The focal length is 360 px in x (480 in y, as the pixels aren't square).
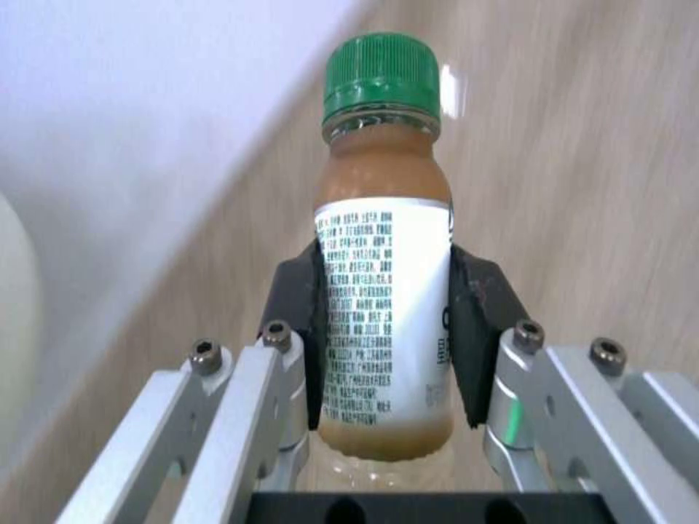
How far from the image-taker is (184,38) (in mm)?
394

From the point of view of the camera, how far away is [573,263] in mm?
318

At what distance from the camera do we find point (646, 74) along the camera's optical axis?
0.377m

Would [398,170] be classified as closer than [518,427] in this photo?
No

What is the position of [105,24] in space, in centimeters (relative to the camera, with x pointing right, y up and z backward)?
(-23.8, 17.3, -34.1)

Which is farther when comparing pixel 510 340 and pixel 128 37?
pixel 128 37

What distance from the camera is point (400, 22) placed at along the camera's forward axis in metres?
0.563

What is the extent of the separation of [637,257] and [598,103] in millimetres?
152

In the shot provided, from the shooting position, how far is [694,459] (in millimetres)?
64

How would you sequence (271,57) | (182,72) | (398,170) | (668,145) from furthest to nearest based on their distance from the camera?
(271,57)
(182,72)
(668,145)
(398,170)

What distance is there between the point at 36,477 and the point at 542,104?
0.677 metres

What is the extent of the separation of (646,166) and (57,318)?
2.077 ft

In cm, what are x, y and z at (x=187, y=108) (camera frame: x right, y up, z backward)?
(-19.3, 13.7, -41.9)

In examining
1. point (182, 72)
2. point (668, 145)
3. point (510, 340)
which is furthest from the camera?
point (182, 72)

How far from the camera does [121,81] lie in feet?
1.195

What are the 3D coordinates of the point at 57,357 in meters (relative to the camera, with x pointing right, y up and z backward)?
(-0.345, -0.086, -0.414)

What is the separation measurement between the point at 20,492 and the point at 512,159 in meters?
0.629

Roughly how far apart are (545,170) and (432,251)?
12.54 inches

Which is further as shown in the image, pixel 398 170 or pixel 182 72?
pixel 182 72

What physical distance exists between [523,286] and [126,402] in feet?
1.485

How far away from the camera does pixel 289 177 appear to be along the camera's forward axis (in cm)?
49.2

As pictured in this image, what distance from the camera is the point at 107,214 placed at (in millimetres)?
398

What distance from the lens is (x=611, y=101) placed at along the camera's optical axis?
377 millimetres
